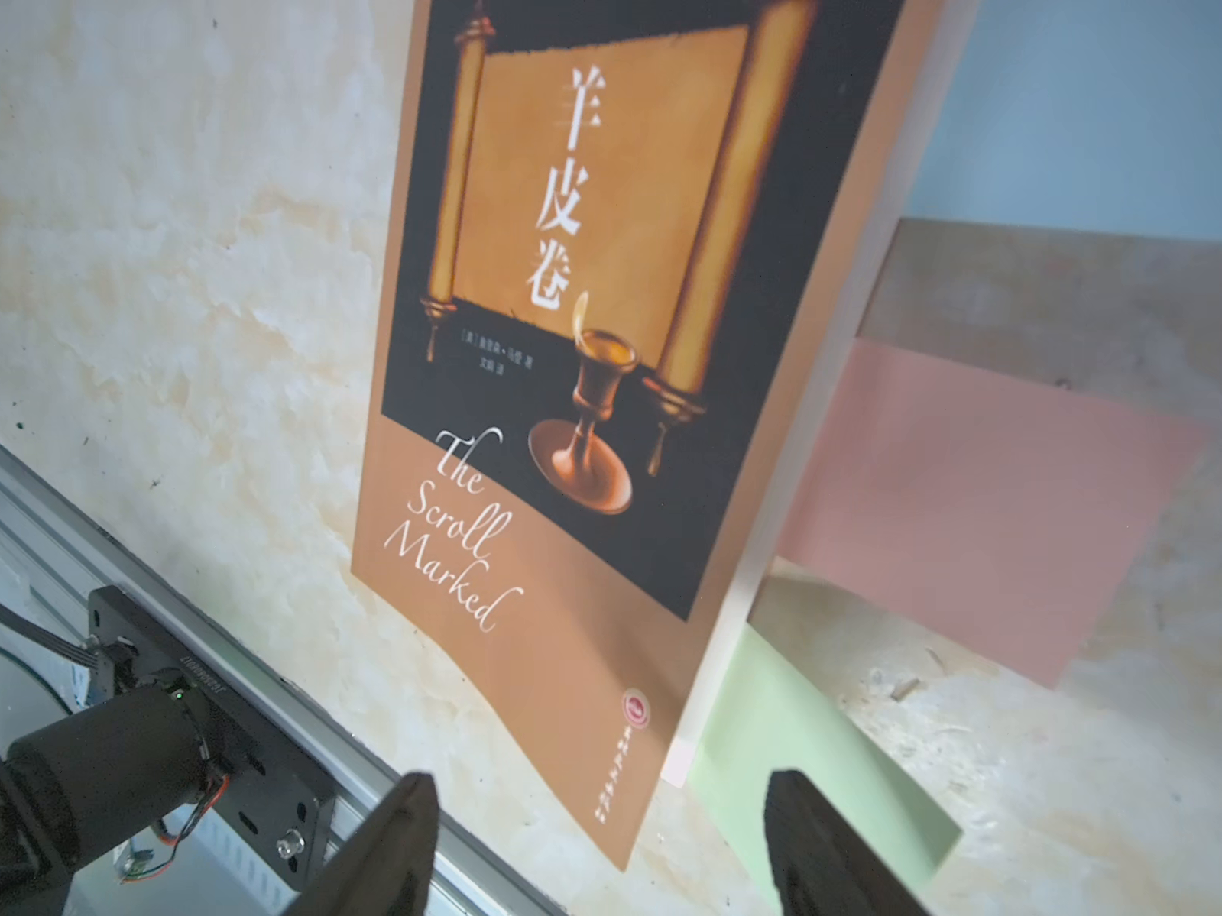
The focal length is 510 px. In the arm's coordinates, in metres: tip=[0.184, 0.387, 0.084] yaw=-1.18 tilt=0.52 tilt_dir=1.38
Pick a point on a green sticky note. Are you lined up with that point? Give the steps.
Green sticky note: at (753, 714)
Where the gripper would land: (691, 665)
Gap right in the picture ≈ 0.014 m
Gap up in the picture ≈ -0.020 m
Picture right, in the arm's axes = (cos(yaw), sin(yaw)) = (cos(-1.18), sin(-1.18)) = (0.381, -0.925)
Picture up, in the arm's axes = (-sin(yaw), cos(yaw)) = (0.925, 0.381)
Move = gap right × picture right + gap up × picture up = 0.014 × (0.381, -0.925) + (-0.020) × (0.925, 0.381) = (-0.013, -0.021) m
Goal = tip + move = (0.184, 0.387) + (-0.013, -0.021) = (0.171, 0.366) m
Distance to move = √((-0.013)² + (-0.021)²) = 0.025 m
Lined up (within 0.02 m)? 0.025 ≥ 0.02, so no
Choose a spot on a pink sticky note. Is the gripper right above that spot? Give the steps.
Pink sticky note: at (982, 498)
Where the gripper would land: (691, 665)
Gap right in the picture ≈ 0.061 m
Gap up in the picture ≈ 0.042 m
Picture right, in the arm's axes = (cos(yaw), sin(yaw)) = (cos(-1.18), sin(-1.18)) = (0.381, -0.925)
Picture up, in the arm's axes = (-sin(yaw), cos(yaw)) = (0.925, 0.381)
Move = gap right × picture right + gap up × picture up = 0.061 × (0.381, -0.925) + 0.042 × (0.925, 0.381) = (0.062, -0.040) m
Goal = tip + move = (0.184, 0.387) + (0.062, -0.040) = (0.246, 0.347) m
Distance to move = √(0.062² + (-0.040)²) = 0.074 m
Lined up (within 0.02 m)? 0.074 ≥ 0.02, so no
